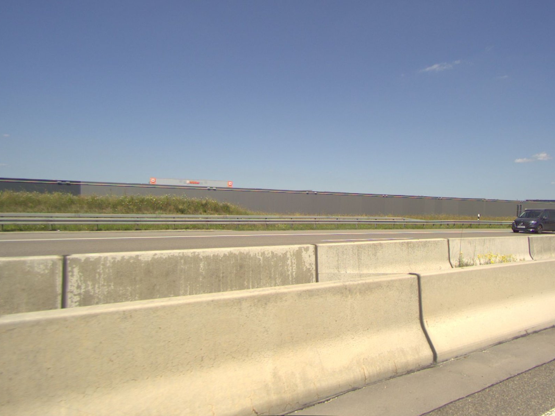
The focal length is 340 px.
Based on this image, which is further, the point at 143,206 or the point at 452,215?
the point at 452,215

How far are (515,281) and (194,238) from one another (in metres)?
12.0

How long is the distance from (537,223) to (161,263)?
31.5 meters

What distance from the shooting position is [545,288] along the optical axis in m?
4.76

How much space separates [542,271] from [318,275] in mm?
3347

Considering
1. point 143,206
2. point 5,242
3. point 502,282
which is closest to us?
point 502,282

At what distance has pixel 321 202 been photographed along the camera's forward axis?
77805mm

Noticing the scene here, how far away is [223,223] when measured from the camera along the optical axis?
23079 mm

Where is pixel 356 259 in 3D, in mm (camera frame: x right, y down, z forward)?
(1448, 898, 6143)

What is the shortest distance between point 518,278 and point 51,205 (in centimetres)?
2312

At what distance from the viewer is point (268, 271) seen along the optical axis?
5307 millimetres

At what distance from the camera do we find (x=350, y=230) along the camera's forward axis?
2197cm

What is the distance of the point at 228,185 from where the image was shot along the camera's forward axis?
67351mm

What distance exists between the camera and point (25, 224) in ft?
59.8

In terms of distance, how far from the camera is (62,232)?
54.7ft

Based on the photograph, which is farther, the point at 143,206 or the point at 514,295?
the point at 143,206

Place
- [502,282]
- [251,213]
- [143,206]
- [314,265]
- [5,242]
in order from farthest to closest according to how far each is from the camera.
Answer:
[251,213] → [143,206] → [5,242] → [314,265] → [502,282]

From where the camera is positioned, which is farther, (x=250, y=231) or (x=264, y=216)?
(x=264, y=216)

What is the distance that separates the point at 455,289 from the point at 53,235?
15934 millimetres

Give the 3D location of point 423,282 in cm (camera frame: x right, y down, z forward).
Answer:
(158, 78, 359)

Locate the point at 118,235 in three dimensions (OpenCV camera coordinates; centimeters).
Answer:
(-694, 117, 1542)

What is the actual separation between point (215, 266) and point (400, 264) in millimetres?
3736

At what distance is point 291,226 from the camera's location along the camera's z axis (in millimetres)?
24099
